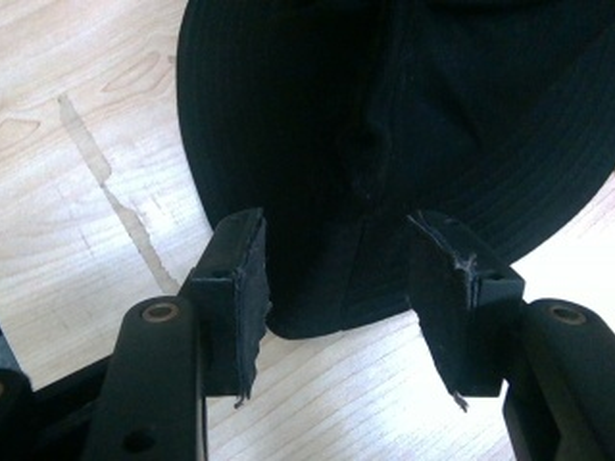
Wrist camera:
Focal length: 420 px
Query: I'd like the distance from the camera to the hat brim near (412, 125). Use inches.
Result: 5.9 in
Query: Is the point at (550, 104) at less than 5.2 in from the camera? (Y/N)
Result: N
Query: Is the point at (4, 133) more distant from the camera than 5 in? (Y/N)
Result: Y
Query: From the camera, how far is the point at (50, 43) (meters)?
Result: 0.231 m
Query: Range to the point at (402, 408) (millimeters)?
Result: 199 mm
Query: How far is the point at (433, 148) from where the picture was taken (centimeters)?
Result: 16.0 cm
